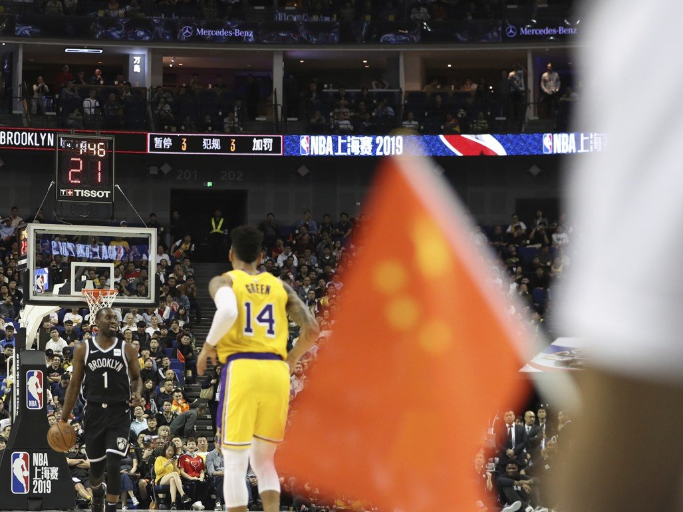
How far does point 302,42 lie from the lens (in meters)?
34.9

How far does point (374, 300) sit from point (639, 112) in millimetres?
977

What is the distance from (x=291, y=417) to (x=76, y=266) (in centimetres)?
2068

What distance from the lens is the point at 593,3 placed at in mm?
1506

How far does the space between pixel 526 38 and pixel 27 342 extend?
21.7 m

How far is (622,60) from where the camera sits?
1479 millimetres

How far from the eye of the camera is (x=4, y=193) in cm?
3538

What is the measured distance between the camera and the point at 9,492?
13.9m

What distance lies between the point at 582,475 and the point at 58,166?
71.9 feet

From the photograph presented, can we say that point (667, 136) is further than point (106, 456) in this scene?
No

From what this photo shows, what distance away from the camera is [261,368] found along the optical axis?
6.73 metres

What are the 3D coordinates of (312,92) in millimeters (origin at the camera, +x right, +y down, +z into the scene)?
(-956, -5332, 36118)

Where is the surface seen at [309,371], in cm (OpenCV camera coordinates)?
(-9, 31, 298)

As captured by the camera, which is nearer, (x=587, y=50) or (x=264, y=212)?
(x=587, y=50)

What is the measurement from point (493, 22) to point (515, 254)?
27.5 ft

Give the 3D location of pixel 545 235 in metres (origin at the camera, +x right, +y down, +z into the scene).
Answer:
(5.81, -0.58, 31.55)

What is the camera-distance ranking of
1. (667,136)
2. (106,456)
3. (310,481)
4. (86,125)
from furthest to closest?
(86,125), (106,456), (310,481), (667,136)

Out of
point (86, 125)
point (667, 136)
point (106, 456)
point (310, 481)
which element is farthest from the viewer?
point (86, 125)

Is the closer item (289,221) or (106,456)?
(106,456)

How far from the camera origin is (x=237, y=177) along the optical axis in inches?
1442

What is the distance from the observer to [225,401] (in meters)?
6.69

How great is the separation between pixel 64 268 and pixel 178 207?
44.3 feet

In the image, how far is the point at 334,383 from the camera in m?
2.43
